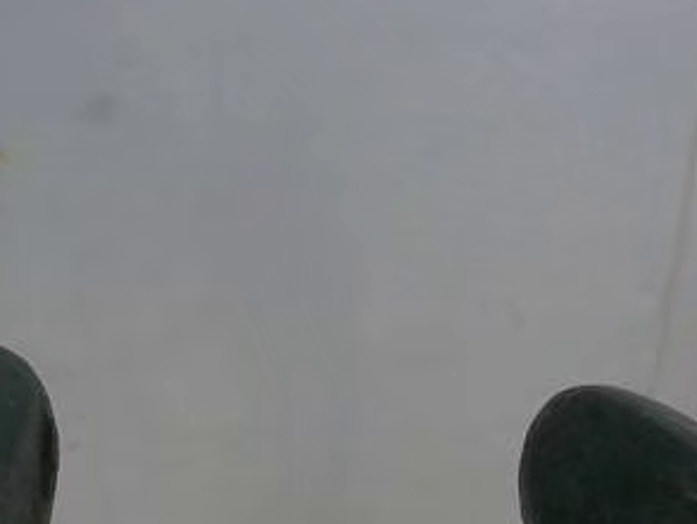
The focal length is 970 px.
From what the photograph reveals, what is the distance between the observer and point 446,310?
2.642 ft

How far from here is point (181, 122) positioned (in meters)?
0.668

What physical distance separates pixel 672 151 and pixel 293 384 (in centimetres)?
36.0

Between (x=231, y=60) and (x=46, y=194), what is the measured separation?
0.156 m

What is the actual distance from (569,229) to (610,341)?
0.118 metres

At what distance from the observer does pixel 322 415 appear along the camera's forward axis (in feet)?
2.617

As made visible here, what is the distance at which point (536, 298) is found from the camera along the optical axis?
0.829m

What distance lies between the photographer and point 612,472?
0.092m

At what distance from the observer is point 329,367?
786mm

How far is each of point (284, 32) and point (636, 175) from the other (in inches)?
12.82

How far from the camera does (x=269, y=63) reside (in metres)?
0.673

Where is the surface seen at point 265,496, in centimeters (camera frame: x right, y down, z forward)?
(-7.4, 20.2, 80.8)

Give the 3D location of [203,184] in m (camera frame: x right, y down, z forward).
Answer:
(-0.107, -0.054, 0.692)

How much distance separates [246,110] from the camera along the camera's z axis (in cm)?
68.1

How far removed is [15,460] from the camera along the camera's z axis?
0.081 m

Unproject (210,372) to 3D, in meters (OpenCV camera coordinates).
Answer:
(-0.112, 0.088, 0.751)
